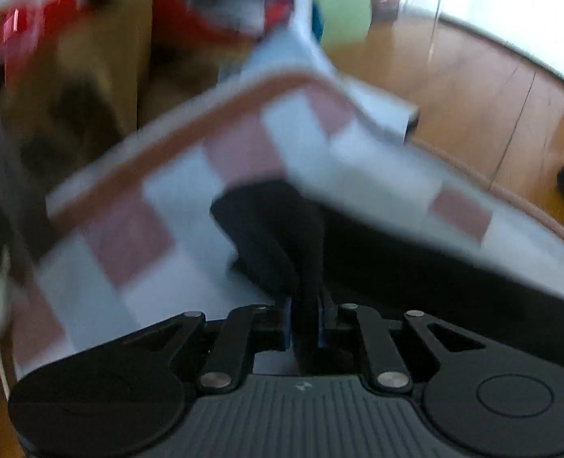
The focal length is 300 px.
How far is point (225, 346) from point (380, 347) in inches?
1.67

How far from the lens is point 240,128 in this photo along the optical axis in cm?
27.3

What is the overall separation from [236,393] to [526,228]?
0.346 metres

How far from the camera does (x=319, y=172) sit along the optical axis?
1.007 ft

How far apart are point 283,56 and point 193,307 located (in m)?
0.290

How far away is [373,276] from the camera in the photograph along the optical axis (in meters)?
0.223

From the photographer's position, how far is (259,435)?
0.047m

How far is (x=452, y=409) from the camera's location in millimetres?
47

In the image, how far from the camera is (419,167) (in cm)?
31.8

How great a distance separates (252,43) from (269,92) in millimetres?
86

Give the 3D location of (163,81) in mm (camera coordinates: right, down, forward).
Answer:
(-108, -133, 236)

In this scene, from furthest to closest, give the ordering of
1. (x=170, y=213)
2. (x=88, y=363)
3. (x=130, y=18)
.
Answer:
(x=170, y=213), (x=130, y=18), (x=88, y=363)

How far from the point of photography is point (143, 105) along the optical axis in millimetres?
225

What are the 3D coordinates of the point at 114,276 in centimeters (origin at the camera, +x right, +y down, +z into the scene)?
(-13.7, 3.7, 21.9)

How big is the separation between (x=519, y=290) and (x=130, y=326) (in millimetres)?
323

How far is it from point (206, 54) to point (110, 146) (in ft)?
0.448

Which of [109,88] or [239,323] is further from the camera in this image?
[109,88]

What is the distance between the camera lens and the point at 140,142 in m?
0.223

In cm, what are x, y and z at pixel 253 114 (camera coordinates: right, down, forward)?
(-2.9, -11.1, 27.8)

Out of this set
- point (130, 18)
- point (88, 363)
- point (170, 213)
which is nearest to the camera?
point (88, 363)

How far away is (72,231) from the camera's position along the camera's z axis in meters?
0.211

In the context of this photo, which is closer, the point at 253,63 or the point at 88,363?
the point at 88,363
